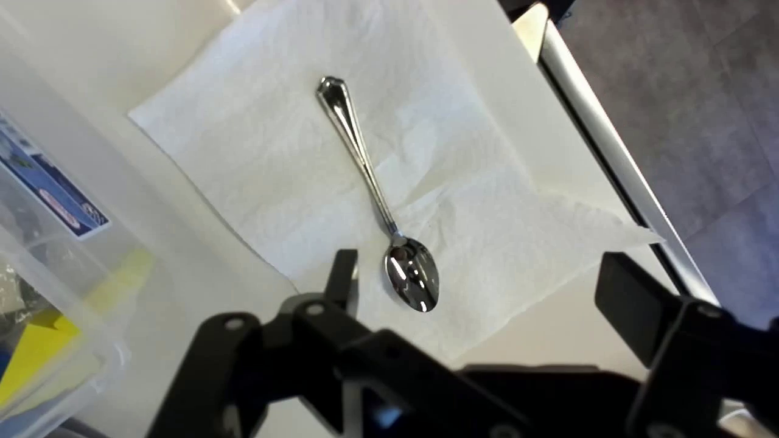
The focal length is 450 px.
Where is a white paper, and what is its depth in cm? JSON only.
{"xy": [236, 120], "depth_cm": 27.7}
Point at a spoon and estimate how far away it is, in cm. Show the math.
Location: (409, 265)
Opposite edges: (322, 78), (430, 310)
Span in the image = √((430 − 322)² + (310 − 78)²) = 256 px
Physical span ≈ 17.7 cm
Distance from the camera = focal length × physical span ÷ span in the image = 450 × 17.7 ÷ 256 = 31.1 cm
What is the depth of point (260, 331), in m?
0.11
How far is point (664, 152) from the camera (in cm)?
122.9
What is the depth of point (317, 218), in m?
0.30
